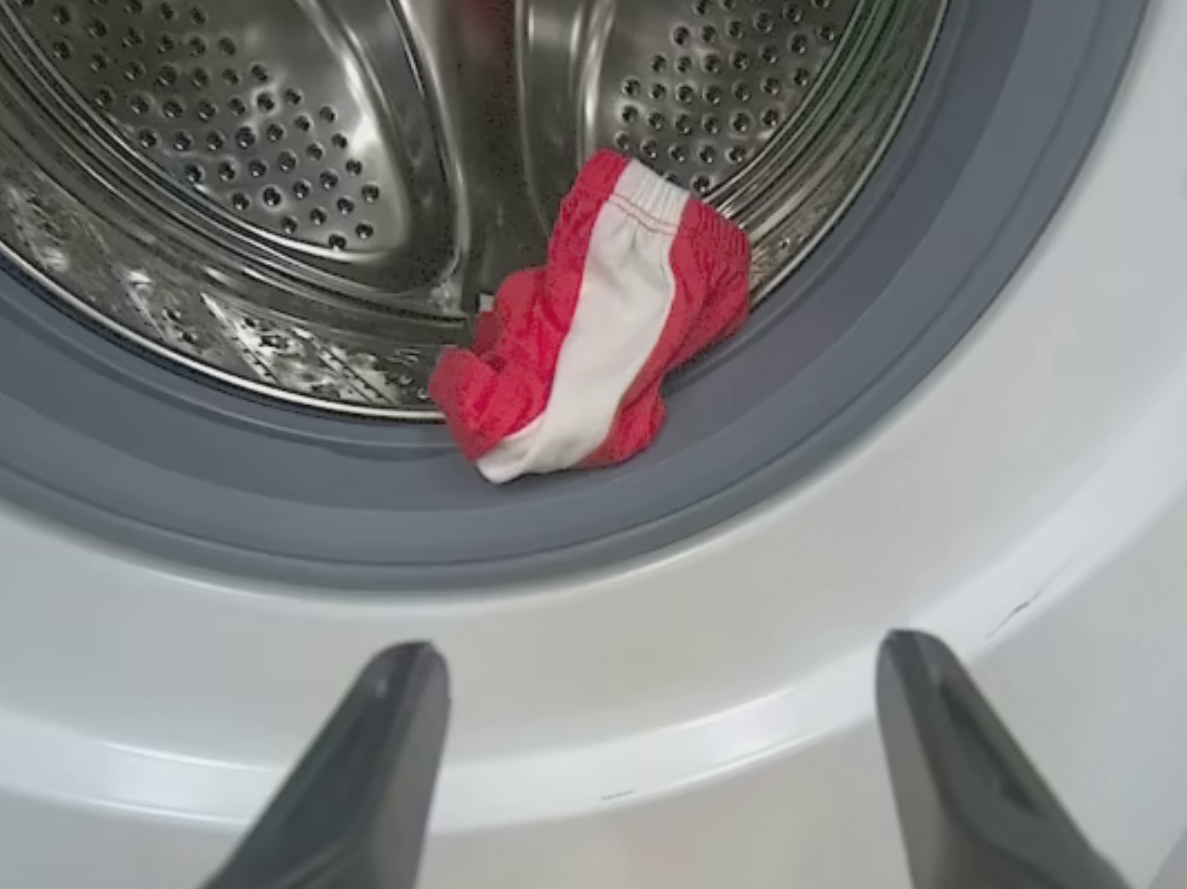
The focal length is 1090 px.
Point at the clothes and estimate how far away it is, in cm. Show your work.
Position in the image: (594, 350)
Edges: (489, 478), (696, 198)
Size in pixels = sqrt((696 - 489)**2 + (478 - 198)**2) = 348 px
Actual size ~ 10.5 cm
Depth = focal length * actual size / size in pixels = 1090 * 10.5 / 348 = 32.9 cm
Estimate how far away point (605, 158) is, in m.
0.321
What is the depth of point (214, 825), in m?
0.315
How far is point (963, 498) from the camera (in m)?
0.310
